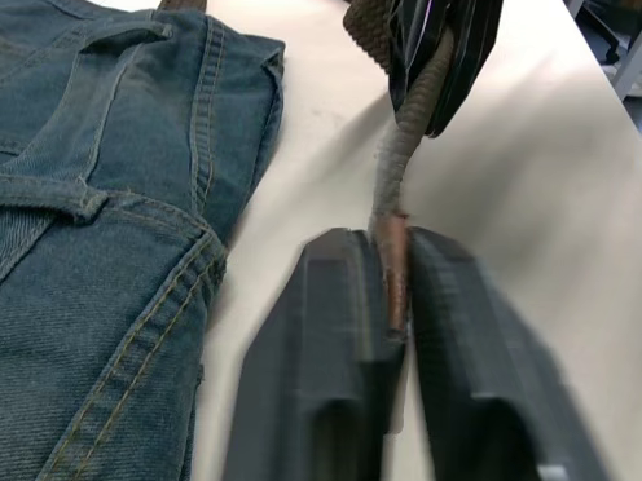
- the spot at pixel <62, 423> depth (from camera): 13.8 centimeters
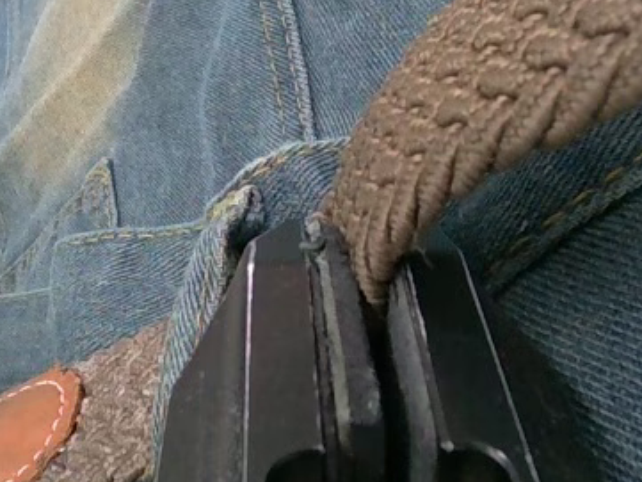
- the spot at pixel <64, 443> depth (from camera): 11.9 centimeters
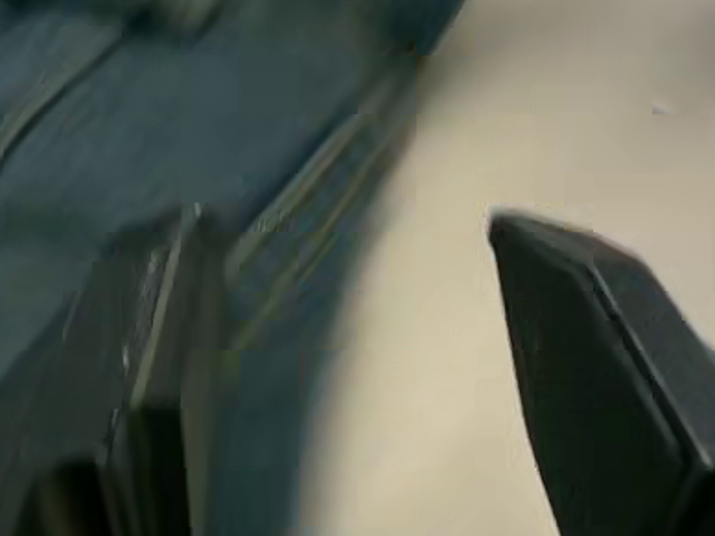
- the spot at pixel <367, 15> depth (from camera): 18.6 centimeters
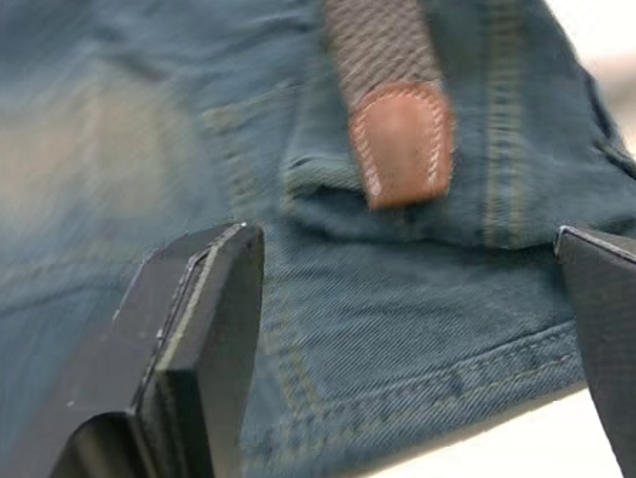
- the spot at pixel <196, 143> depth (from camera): 23.1 centimeters
